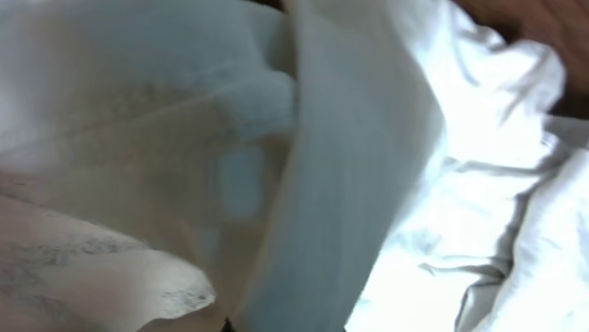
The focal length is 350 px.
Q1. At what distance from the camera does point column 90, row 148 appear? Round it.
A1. 6 inches

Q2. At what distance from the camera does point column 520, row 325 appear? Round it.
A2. 10 inches

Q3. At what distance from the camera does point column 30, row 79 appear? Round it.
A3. 6 inches

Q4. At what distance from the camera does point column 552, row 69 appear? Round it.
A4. 8 inches

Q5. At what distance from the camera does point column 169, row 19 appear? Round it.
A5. 6 inches

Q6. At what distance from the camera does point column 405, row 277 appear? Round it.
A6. 9 inches

